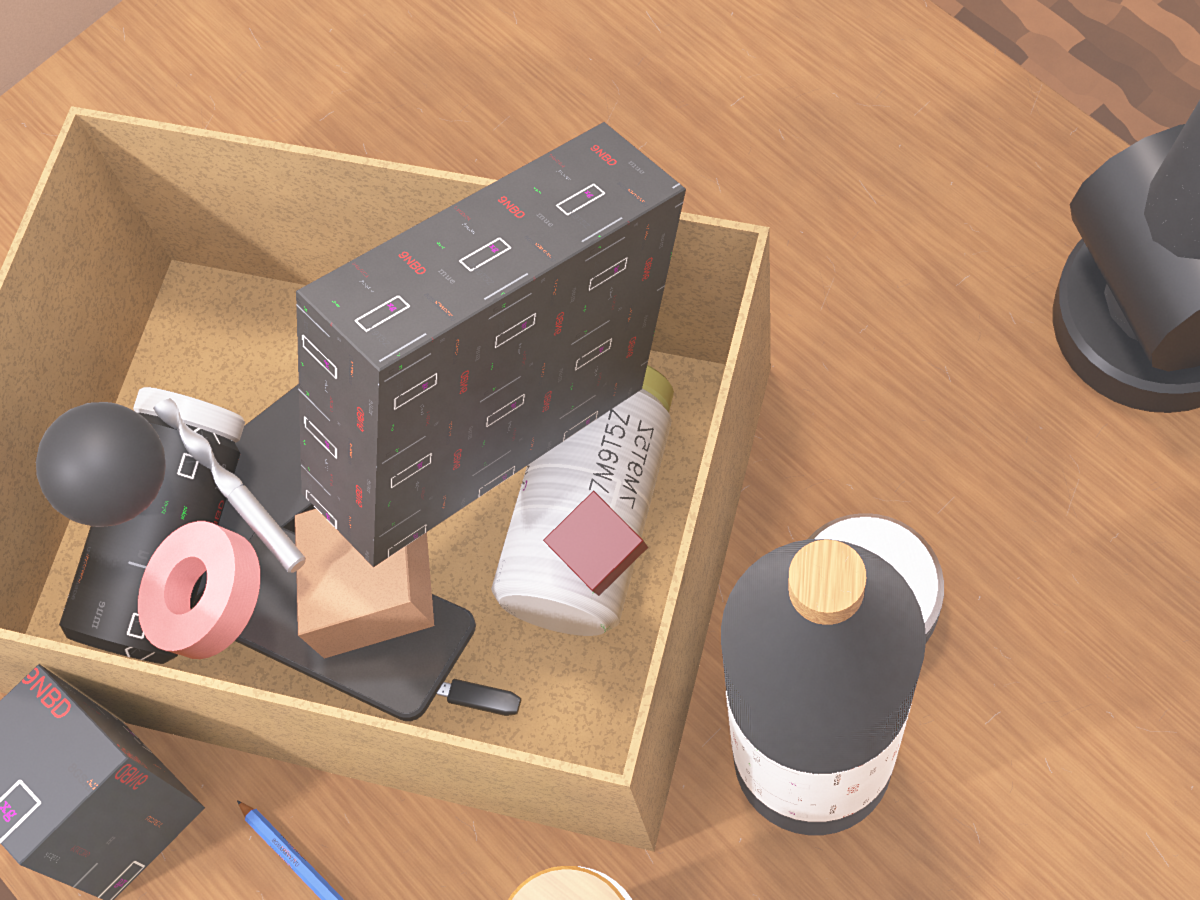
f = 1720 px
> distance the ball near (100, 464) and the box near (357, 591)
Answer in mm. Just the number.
150
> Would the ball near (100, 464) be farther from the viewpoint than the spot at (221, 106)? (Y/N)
N
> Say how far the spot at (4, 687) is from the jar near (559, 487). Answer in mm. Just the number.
345
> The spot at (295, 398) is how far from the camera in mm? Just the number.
1042
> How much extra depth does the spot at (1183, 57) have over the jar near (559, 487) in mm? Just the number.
946
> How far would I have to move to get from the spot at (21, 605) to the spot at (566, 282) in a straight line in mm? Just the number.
415
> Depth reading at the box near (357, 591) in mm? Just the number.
927
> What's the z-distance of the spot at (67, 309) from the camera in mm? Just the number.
1000
